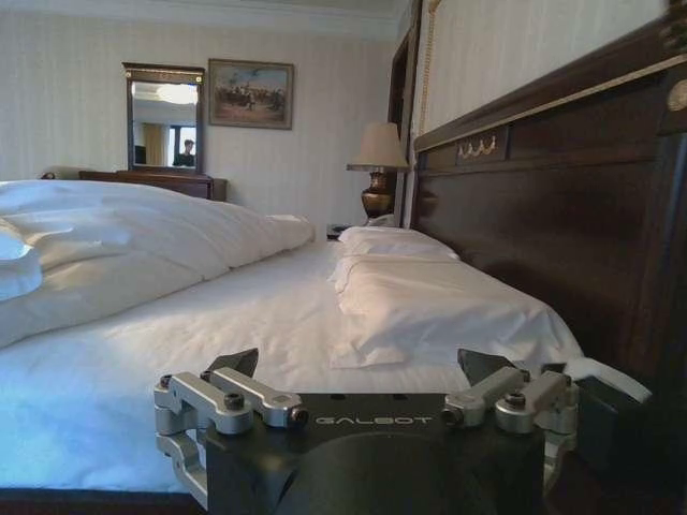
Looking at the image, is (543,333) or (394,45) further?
(394,45)

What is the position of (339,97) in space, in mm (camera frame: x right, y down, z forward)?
(6, -1578, 4041)

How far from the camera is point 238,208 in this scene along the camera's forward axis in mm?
1467

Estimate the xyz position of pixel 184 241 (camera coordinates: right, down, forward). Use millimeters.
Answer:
(-435, -53, 1178)

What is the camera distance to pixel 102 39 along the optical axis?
386.6 cm

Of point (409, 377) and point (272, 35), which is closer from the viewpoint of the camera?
point (409, 377)

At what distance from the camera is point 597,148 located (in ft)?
2.78

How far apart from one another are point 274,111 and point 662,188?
381.4 cm

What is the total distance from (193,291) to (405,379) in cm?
70.8

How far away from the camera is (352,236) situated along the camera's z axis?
2.11m

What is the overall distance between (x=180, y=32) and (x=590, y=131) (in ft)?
13.33

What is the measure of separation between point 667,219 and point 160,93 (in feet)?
13.92

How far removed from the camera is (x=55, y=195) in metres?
1.02

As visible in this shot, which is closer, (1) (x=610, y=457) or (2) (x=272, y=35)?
(1) (x=610, y=457)

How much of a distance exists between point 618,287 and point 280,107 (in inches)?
148.24

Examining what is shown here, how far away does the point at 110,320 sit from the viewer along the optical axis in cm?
90.1

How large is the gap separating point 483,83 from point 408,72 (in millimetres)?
1576

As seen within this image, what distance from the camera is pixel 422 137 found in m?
2.27

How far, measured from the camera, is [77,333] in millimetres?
810

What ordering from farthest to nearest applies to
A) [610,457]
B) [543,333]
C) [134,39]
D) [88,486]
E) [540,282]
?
1. [134,39]
2. [540,282]
3. [543,333]
4. [88,486]
5. [610,457]

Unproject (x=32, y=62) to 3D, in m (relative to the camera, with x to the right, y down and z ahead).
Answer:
(-2.855, -1.848, 3.884)

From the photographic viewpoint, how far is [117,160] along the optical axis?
13.347 feet

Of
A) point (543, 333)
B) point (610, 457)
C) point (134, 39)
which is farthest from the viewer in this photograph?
point (134, 39)
